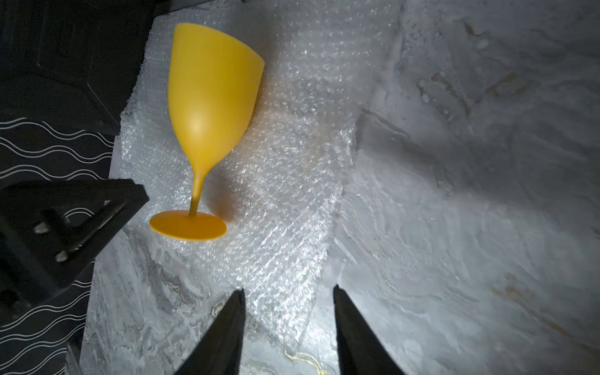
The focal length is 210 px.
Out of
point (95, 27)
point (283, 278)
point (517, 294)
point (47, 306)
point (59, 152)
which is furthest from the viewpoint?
point (47, 306)

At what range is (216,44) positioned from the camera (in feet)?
0.58

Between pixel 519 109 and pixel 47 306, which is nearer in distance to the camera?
pixel 519 109

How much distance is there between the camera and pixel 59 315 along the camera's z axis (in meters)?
0.48

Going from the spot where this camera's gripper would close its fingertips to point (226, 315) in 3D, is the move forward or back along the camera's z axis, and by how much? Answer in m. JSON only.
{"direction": "back", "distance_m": 0.018}

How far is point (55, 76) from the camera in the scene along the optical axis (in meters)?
0.31

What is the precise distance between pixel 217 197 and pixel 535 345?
0.27 meters

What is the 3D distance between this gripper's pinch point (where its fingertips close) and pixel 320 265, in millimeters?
92

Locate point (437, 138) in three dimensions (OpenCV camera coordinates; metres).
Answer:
(0.099, -0.030, 0.144)

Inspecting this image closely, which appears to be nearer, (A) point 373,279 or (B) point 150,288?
(A) point 373,279

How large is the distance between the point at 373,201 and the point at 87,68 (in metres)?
0.45

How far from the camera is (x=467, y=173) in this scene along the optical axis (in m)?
0.14

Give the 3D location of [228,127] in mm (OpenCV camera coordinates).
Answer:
(-62, -51, 200)

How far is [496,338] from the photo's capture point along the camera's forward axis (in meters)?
0.12

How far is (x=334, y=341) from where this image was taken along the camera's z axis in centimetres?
17.4

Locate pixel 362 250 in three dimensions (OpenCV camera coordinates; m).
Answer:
(0.055, 0.048, 0.166)

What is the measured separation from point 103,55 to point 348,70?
0.39 meters

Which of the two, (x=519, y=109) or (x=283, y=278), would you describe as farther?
(x=283, y=278)

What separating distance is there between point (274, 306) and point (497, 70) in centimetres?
24.1

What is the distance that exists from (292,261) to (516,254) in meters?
0.15

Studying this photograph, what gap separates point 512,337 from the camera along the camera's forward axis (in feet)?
0.40

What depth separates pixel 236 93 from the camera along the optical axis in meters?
0.19

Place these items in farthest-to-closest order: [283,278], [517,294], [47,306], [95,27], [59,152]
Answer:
[47,306], [59,152], [95,27], [283,278], [517,294]

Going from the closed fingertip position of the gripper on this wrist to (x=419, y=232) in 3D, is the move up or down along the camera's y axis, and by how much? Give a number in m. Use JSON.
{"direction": "up", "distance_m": 0.020}

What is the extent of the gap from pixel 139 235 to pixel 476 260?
1.381 ft

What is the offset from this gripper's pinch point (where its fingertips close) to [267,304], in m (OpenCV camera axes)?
(-0.027, 0.060, 0.114)

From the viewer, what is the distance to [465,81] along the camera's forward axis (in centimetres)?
13.8
